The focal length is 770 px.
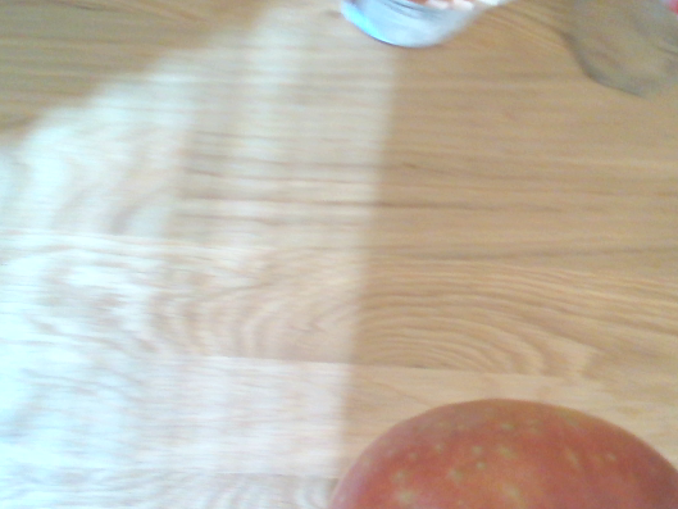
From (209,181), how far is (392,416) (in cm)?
13.7

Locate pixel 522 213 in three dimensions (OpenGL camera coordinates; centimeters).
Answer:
(8.7, 1.9, -37.1)

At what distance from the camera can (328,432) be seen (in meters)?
0.35

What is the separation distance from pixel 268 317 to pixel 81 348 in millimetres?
84

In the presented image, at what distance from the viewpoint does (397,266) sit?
1.190ft

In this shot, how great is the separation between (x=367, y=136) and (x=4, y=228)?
0.17 metres

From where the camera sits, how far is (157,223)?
35.4cm

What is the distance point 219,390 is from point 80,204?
10.6cm

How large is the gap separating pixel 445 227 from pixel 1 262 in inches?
7.96

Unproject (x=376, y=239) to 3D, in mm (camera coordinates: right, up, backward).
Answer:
(17, 7, -363)

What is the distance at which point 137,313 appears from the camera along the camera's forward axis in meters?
0.35

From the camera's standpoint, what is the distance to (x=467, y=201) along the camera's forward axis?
369 millimetres

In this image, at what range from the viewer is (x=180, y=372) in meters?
0.35

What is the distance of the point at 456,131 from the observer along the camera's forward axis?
0.37 m

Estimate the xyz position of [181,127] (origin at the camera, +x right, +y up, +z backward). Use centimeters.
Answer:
(-7.3, 5.9, -35.9)

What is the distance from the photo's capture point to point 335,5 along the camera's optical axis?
37.2cm

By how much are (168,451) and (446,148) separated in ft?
0.62

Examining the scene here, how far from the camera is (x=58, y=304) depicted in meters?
0.35
